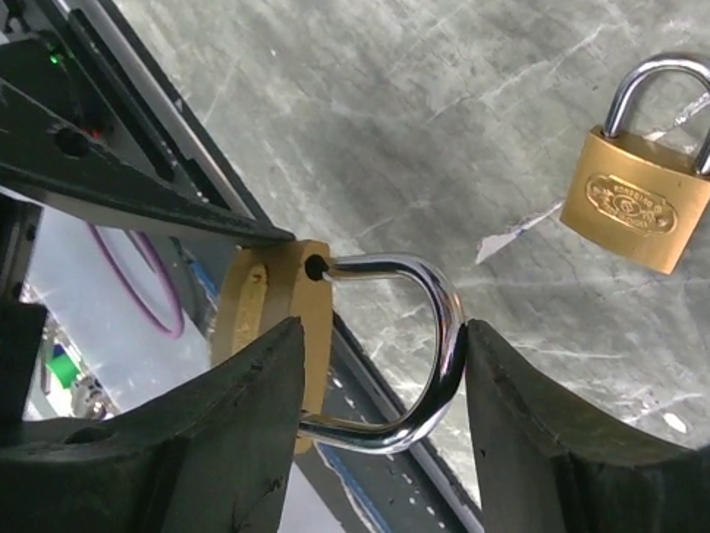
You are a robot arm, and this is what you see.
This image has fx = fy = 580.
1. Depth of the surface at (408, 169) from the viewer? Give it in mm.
Approximately 227 millimeters
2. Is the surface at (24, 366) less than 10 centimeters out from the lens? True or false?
False
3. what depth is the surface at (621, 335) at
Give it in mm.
Approximately 190 millimeters
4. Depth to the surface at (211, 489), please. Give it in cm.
Approximately 8.2 centimeters
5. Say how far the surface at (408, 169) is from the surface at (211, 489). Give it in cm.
Approximately 16.6 centimeters
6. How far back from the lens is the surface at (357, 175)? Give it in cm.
Approximately 24.9 centimeters
